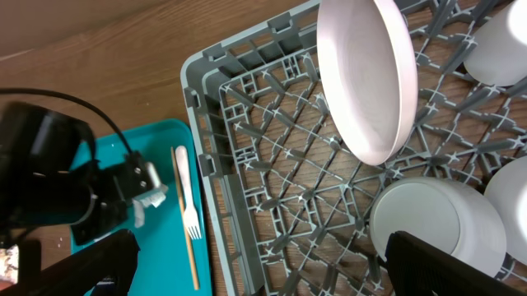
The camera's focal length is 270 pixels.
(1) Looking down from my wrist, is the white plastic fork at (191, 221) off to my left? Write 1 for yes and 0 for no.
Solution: 1
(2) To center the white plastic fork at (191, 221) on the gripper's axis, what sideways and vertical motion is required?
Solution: left: 4.6 in, then down: 8.7 in
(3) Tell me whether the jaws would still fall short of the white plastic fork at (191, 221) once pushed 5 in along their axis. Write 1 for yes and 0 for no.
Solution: 1
